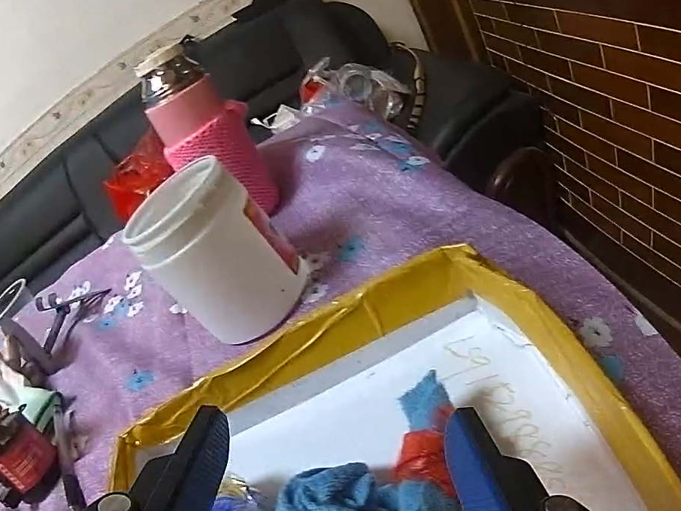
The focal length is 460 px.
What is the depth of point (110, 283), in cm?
50.7
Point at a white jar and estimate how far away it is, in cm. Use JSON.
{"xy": [201, 238], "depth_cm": 26.1}
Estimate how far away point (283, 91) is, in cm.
131.3
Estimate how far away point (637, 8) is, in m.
0.485
